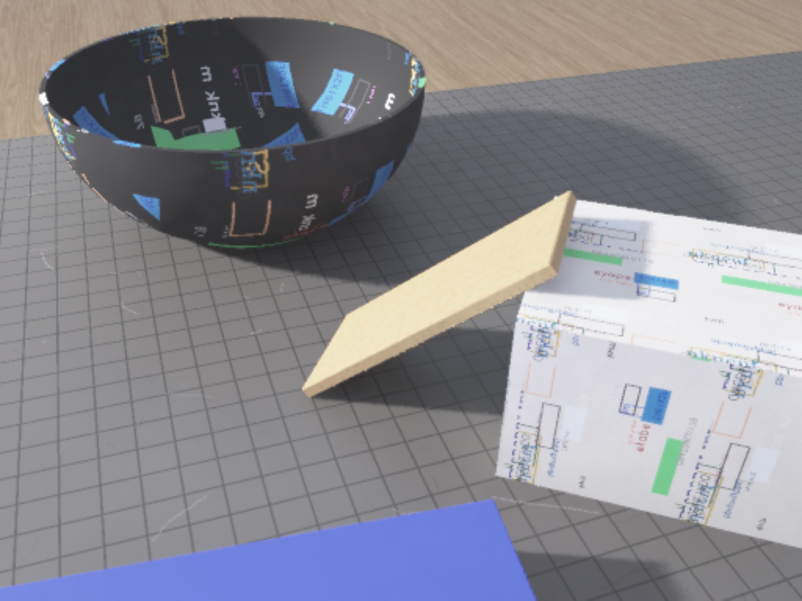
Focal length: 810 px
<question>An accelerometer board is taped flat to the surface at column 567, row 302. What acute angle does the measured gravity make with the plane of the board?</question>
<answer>About 90°.</answer>
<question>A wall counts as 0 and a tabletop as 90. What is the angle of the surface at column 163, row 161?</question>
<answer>About 2°.</answer>
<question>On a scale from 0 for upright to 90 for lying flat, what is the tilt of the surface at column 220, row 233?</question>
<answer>About 41°.</answer>
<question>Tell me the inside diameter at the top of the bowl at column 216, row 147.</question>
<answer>About 18 cm.</answer>
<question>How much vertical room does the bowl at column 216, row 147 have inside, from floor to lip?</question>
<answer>About 7 cm.</answer>
